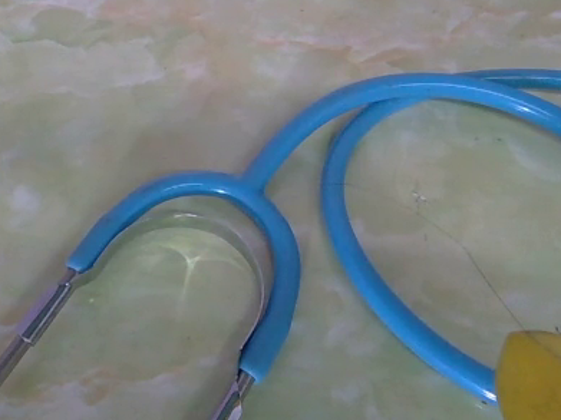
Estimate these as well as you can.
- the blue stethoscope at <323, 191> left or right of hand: Right.
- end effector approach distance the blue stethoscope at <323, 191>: 4 inches.
